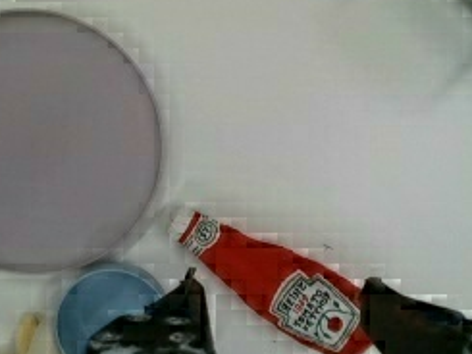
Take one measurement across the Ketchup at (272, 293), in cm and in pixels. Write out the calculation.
True size ≈ 6.4 cm
Edges: (260, 314), (296, 255)
Apparent size = √((296 - 260)² + (314 - 255)²) = 69 px
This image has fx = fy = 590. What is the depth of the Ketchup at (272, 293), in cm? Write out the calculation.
Depth = focal length × true size / apparent size = 590 × 6.4 / 69 = 54.7 cm
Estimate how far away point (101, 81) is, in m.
0.538
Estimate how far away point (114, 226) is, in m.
0.535
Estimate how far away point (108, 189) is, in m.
0.537
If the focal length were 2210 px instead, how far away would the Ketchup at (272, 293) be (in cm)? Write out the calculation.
Depth = focal length × true size / apparent size = 2210 × 6.4 / 69 = 205.0 cm
